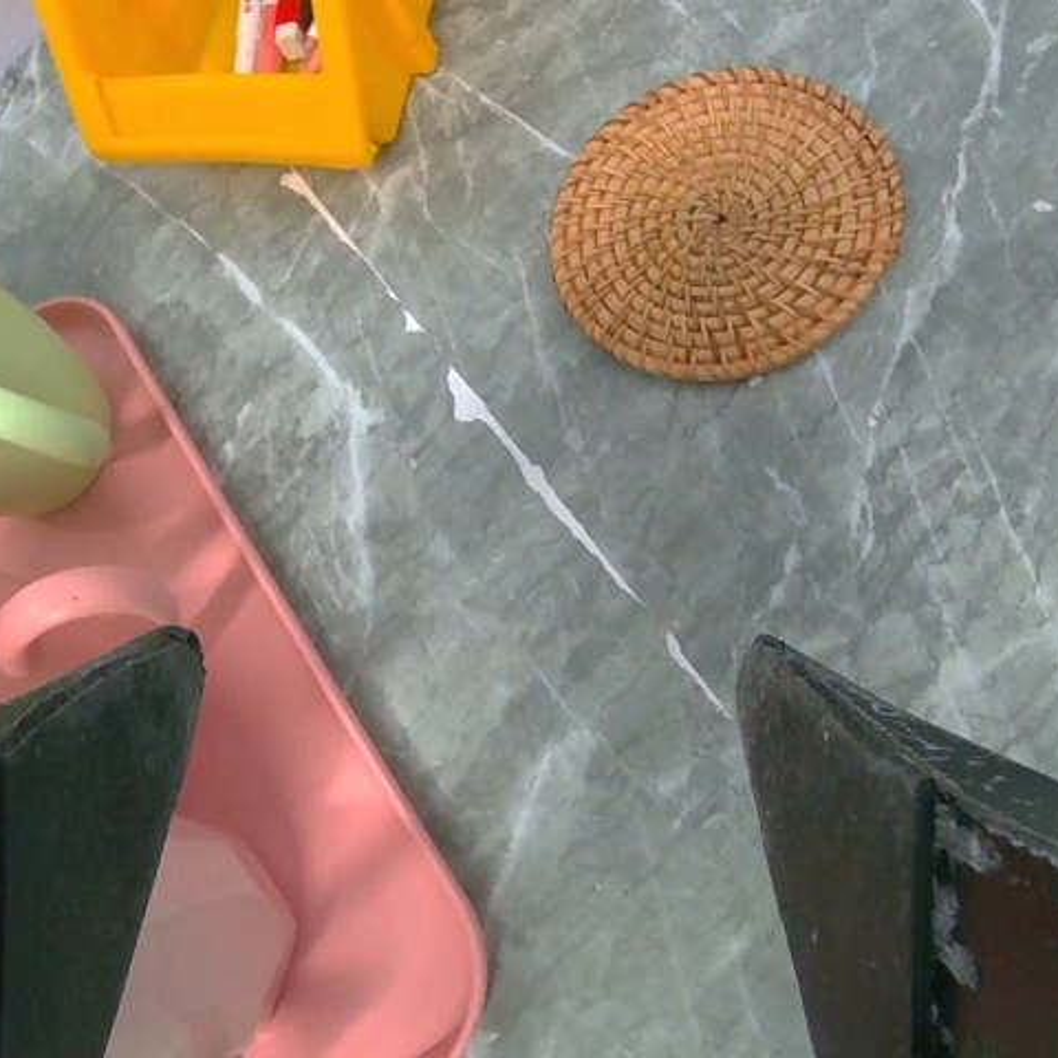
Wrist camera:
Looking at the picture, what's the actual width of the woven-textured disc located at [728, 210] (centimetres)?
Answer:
10.6 centimetres
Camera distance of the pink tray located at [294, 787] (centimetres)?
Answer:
29.3 centimetres
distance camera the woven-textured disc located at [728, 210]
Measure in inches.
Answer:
11.5 inches
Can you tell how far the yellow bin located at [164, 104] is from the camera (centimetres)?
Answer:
32.9 centimetres
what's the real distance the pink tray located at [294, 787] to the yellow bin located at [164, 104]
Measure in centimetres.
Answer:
23.6 centimetres
